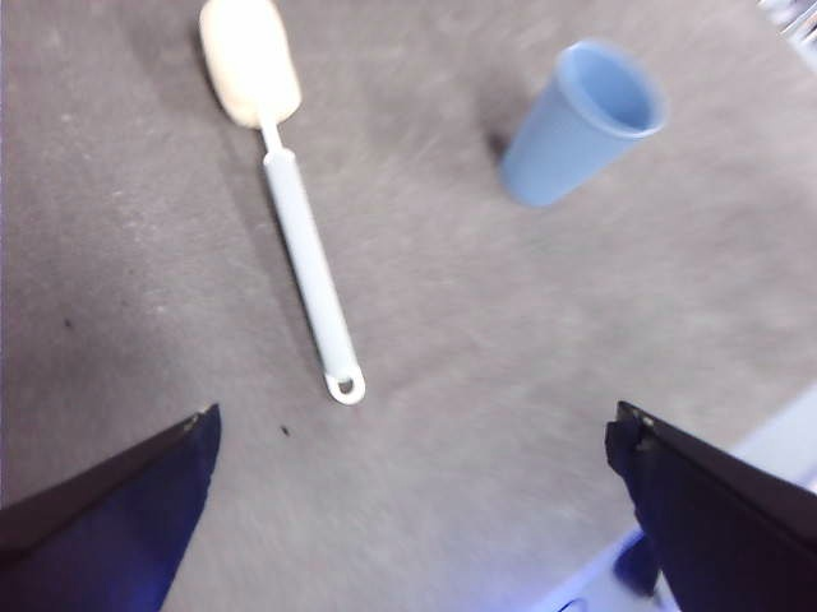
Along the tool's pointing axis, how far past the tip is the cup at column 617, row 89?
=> 35.5 cm
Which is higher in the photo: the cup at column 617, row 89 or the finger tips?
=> the cup at column 617, row 89
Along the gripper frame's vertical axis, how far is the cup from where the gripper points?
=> 7.2 cm up
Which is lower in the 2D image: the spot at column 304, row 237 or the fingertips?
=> the fingertips
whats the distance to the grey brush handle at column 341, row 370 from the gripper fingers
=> 20.8 cm
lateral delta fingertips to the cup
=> 15.0 cm to the right
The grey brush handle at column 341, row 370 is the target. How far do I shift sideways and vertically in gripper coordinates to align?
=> 4.4 cm to the left / 8.0 cm down
